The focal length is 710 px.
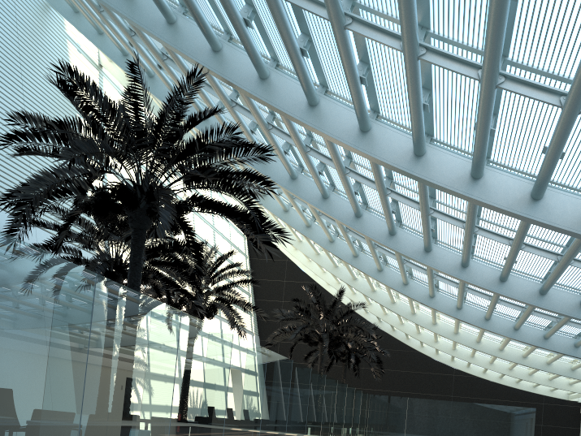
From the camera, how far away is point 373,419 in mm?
38726

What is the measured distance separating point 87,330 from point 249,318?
3309cm

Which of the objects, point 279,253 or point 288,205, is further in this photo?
point 279,253

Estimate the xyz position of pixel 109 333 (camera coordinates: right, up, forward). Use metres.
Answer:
(-2.32, -1.46, 9.10)

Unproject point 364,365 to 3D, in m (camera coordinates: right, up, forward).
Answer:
(4.34, -8.59, 41.01)

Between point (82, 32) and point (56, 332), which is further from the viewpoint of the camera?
point (82, 32)

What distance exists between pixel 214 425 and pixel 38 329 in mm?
6218

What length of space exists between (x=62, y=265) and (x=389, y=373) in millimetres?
34561

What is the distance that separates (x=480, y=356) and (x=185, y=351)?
24788mm

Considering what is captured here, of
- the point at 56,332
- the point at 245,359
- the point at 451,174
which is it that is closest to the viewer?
the point at 56,332

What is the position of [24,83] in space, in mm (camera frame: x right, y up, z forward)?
(-7488, 3661, 21855)

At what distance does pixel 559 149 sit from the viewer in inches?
352

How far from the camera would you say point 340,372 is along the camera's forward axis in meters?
41.2

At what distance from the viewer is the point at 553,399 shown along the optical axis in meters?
38.2

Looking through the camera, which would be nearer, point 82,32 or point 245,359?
point 245,359

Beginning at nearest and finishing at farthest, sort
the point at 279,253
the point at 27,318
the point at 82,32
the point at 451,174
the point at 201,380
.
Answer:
1. the point at 27,318
2. the point at 451,174
3. the point at 201,380
4. the point at 82,32
5. the point at 279,253

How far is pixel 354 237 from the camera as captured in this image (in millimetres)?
20816

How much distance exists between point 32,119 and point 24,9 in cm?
1163

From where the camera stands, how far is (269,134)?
15.7m

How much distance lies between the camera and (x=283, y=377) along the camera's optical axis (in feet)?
60.7

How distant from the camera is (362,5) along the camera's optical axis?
8916mm

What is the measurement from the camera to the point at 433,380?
39922 millimetres

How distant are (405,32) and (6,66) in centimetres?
1590
